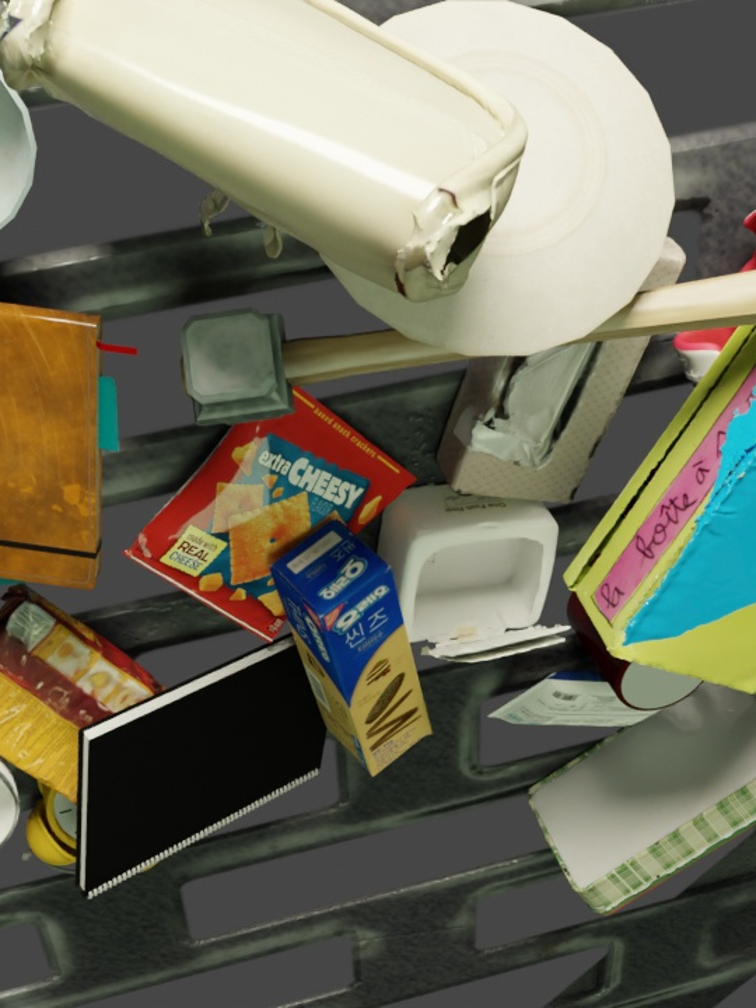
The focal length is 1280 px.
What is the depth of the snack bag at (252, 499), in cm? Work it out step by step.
Opposite edges: (349, 423), (197, 599)
Actual size ~ 14.4 cm
Size in the image = sqrt((349 - 197)**2 + (599 - 423)**2) = 233 px
Depth = focal length * actual size / size in the image = 1280 * 14.4 / 233 = 79.1 cm
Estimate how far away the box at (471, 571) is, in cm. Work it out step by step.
Opposite edges: (377, 553), (556, 553)
Actual size ~ 11.4 cm
Size in the image = 556 - 377 = 179 px
Depth = focal length * actual size / size in the image = 1280 * 11.4 / 179 = 81.5 cm
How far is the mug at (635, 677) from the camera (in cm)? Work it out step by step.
Opposite edges: (567, 604), (694, 691)
Actual size ~ 11.0 cm
Size in the image = sqrt((694 - 567)**2 + (691 - 604)**2) = 154 px
Depth = focal length * actual size / size in the image = 1280 * 11.0 / 154 = 91.4 cm
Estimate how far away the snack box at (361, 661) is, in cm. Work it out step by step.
Opposite edges: (315, 527), (395, 759)
Actual size ~ 16.0 cm
Size in the image = sqrt((395 - 315)**2 + (759 - 527)**2) = 245 px
Depth = focal length * actual size / size in the image = 1280 * 16.0 / 245 = 83.6 cm
